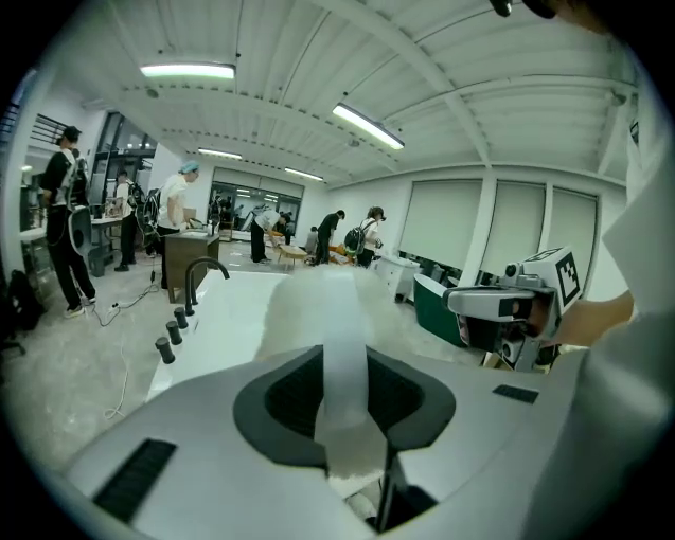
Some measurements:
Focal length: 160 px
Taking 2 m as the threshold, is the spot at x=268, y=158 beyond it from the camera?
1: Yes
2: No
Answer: 1
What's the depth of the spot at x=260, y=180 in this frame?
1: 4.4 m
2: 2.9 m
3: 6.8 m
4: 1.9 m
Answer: 1
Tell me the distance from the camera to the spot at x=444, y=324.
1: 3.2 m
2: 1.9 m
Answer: 2
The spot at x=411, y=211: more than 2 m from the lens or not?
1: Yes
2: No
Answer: 1
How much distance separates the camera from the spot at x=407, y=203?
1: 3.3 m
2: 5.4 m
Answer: 1
